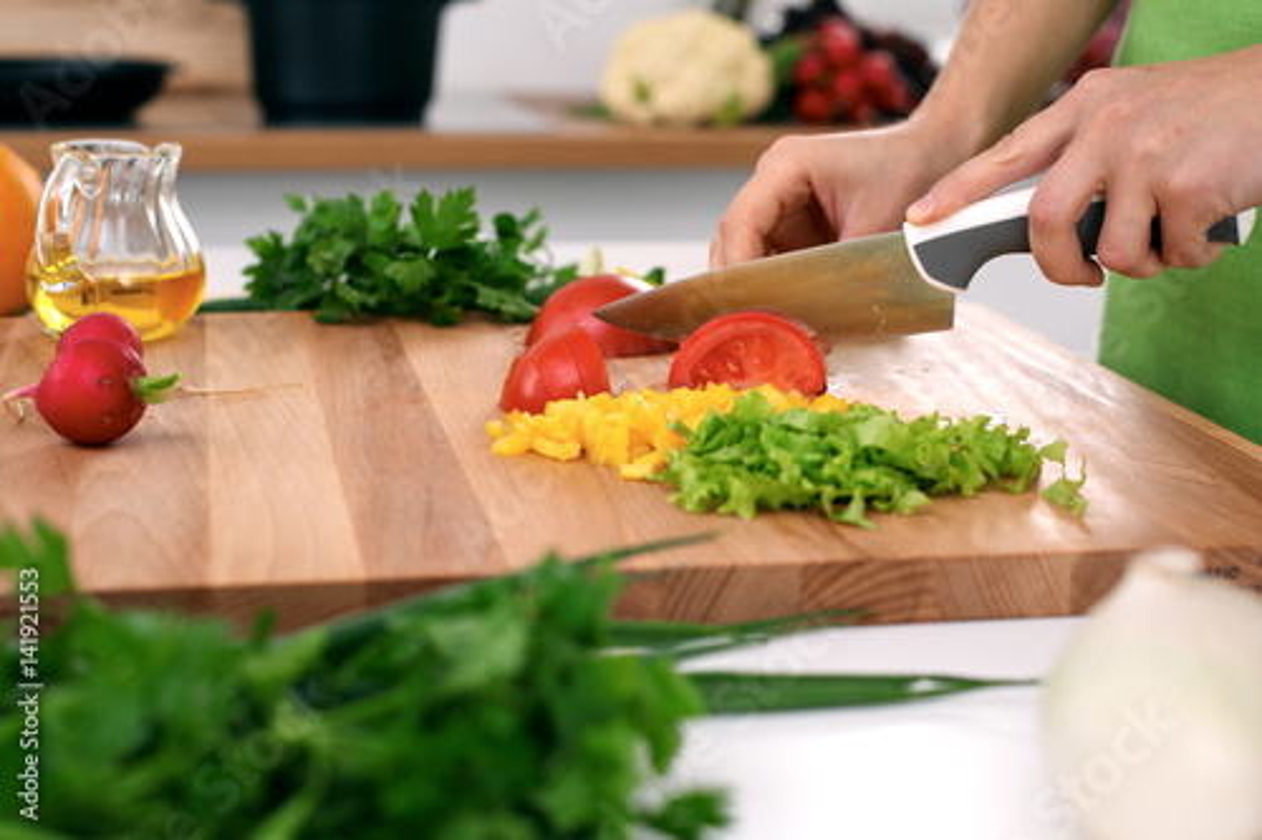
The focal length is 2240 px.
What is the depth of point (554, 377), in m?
1.00
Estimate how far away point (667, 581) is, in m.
0.83
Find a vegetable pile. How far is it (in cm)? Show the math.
Position in the image: (786, 452)
Edges: (488, 427), (1084, 478)
Size in pixels = sqrt((1084 - 488)^2 + (478 - 427)^2) = 598 px
Real size ≈ 24.0 cm
Depth = focal length * real size / size in pixels = 2240 * 24.0 / 598 = 89.9 cm
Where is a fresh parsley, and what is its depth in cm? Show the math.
Position in the image: (402, 261)
Edges: (203, 306), (574, 266)
Size in pixels = sqrt((574 - 203)^2 + (306 - 266)^2) = 373 px
Real size ≈ 19.9 cm
Depth = focal length * real size / size in pixels = 2240 * 19.9 / 373 = 119.5 cm
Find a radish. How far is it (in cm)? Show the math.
Position in the image: (102, 331)
Edges: (64, 331), (140, 334)
Size in pixels = sqrt((140 - 64)^2 + (334 - 331)^2) = 76 px
Real size ≈ 3.3 cm
Depth = focal length * real size / size in pixels = 2240 * 3.3 / 76 = 97.3 cm
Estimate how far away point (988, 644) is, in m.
0.84
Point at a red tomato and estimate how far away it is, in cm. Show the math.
Position in the image: (750, 354)
Edges: (675, 356), (821, 356)
Size in pixels = 821 - 675 = 146 px
Real size ≈ 6.8 cm
Depth = focal length * real size / size in pixels = 2240 * 6.8 / 146 = 104.3 cm
